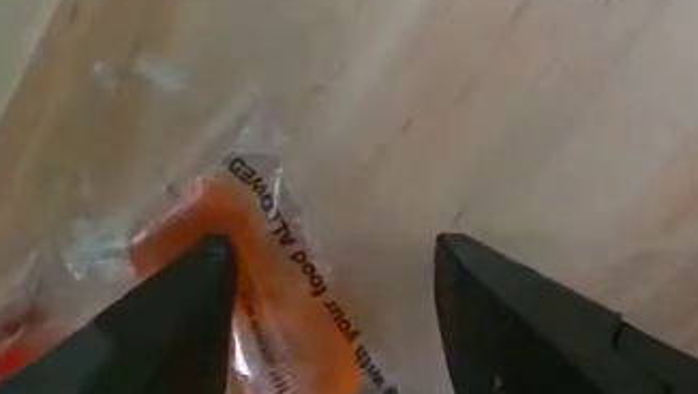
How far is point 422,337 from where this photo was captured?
0.386ft

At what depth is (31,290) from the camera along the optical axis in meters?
0.114

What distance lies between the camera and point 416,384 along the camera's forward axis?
0.397 ft

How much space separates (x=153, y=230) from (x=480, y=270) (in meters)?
0.052

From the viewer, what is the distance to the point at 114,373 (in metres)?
0.063

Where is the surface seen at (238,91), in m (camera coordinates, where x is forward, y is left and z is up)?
(0.102, 0.017, 0.016)

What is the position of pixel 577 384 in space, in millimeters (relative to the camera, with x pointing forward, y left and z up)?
(70, -21, -17)

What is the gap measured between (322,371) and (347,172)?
0.035m

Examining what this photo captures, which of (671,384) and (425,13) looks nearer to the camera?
(671,384)

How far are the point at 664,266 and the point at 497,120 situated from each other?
35 millimetres

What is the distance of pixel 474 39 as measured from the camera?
10.0cm

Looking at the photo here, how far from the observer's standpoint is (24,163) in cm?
10.6

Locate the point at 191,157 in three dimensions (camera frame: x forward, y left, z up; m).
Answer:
(0.106, 0.025, 0.006)

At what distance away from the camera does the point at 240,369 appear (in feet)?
0.388

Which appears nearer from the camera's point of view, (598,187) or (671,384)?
(671,384)

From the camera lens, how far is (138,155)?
10.6cm

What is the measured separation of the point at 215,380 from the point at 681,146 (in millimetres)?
74

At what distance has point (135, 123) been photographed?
4.08 inches

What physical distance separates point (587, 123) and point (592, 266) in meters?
0.023

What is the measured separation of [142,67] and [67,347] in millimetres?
48
